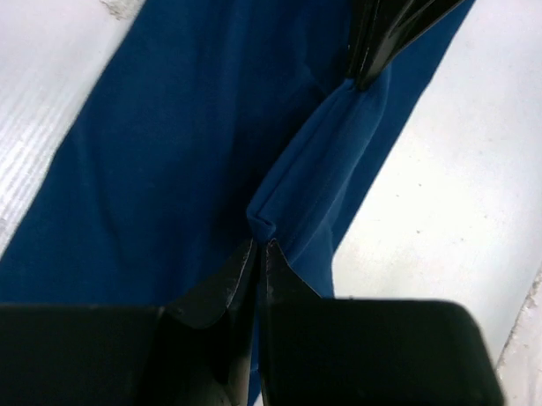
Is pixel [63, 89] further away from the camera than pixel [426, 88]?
No
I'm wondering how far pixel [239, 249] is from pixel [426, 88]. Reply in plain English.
The Euclidean distance from pixel [426, 88] to pixel [239, 249] measures 0.231 m.
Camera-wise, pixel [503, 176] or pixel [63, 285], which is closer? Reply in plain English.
The nearer to the camera, of pixel [503, 176] and pixel [63, 285], is pixel [63, 285].
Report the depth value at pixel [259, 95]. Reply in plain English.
The depth of pixel [259, 95] is 0.215 m.
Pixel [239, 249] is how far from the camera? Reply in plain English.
The distance from the camera to pixel [239, 249] comes out to 0.128 m.
